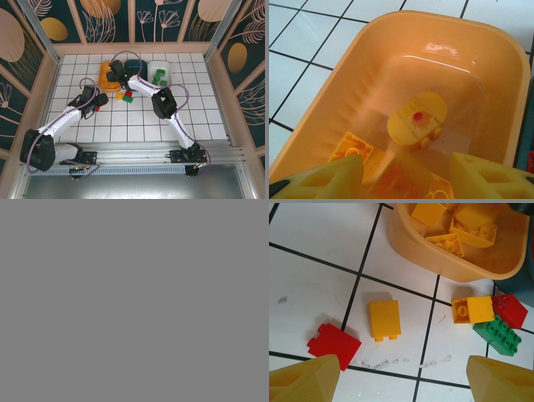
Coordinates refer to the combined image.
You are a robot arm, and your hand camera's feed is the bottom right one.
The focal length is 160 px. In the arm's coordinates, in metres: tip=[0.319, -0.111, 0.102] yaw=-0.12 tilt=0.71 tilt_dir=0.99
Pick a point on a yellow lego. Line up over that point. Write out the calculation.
Yellow lego: at (384, 319)
Where the gripper would land: (371, 347)
Gap right in the picture ≈ 0.010 m
Gap up in the picture ≈ 0.029 m
Picture right, in the arm's axes = (cos(yaw), sin(yaw)) = (cos(-0.12), sin(-0.12)) = (0.993, -0.120)
Picture up, in the arm's axes = (-sin(yaw), cos(yaw)) = (0.120, 0.993)
Move = gap right × picture right + gap up × picture up = 0.010 × (0.993, -0.120) + 0.029 × (0.120, 0.993) = (0.013, 0.028) m
New position = tip + move = (0.319, -0.111) + (0.013, 0.028) = (0.332, -0.083) m
Distance to move = √(0.013² + 0.028²) = 0.031 m
Already lined up (within 0.02 m)? 0.031 ≥ 0.02, so no
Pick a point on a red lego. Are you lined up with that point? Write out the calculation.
Red lego: at (334, 346)
Where the gripper would land: (371, 347)
Gap right in the picture ≈ -0.040 m
Gap up in the picture ≈ 0.003 m
Picture right, in the arm's axes = (cos(yaw), sin(yaw)) = (cos(-0.12), sin(-0.12)) = (0.993, -0.120)
Picture up, in the arm's axes = (-sin(yaw), cos(yaw)) = (0.120, 0.993)
Move = gap right × picture right + gap up × picture up = -0.040 × (0.993, -0.120) + 0.003 × (0.120, 0.993) = (-0.039, 0.008) m
New position = tip + move = (0.319, -0.111) + (-0.039, 0.008) = (0.280, -0.103) m
Distance to move = √((-0.039)² + 0.008²) = 0.040 m
Lined up (within 0.02 m)? 0.040 ≥ 0.02, so no
